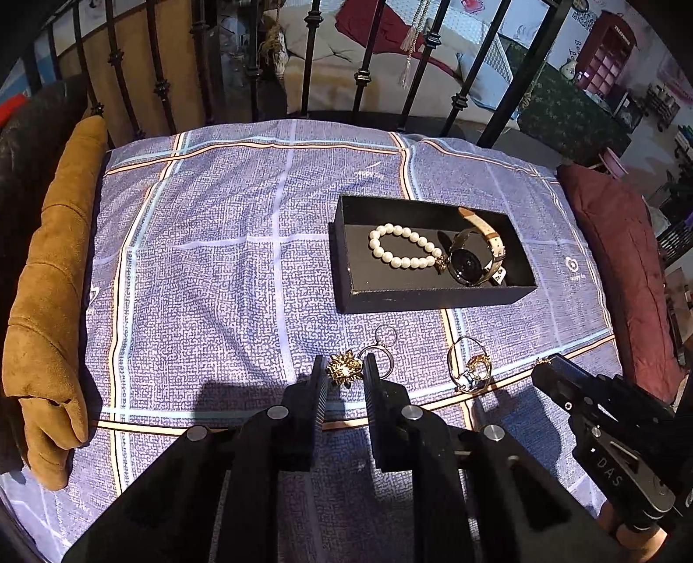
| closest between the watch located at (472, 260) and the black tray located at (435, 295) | The black tray. |
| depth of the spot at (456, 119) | 92.7 cm. |
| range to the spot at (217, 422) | 15.9 cm. |
